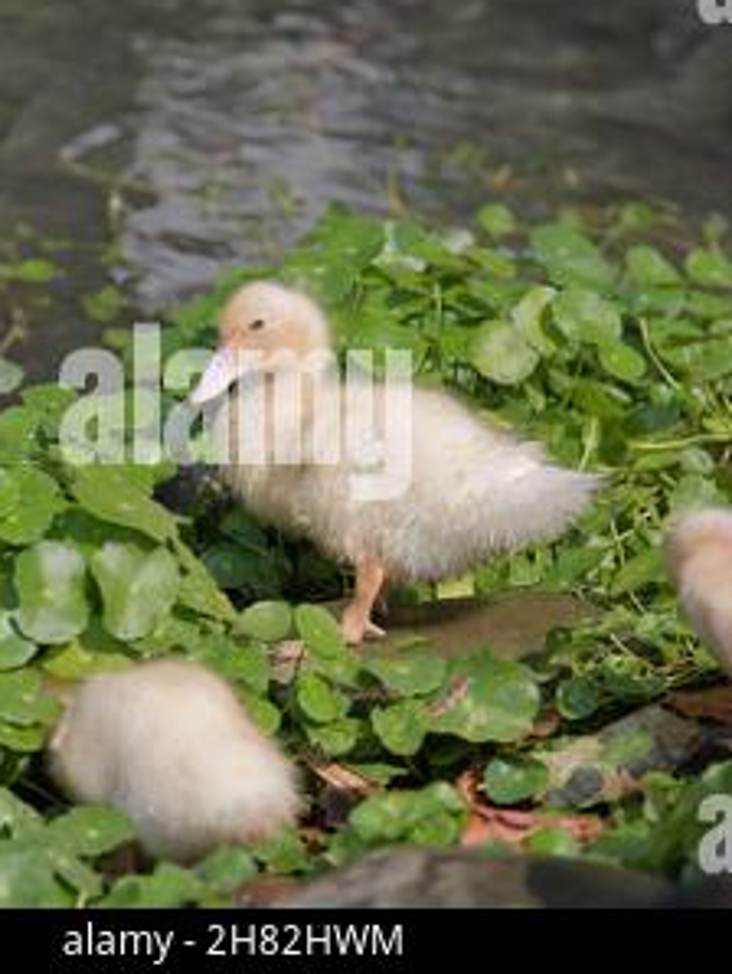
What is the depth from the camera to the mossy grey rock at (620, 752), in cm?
386.3
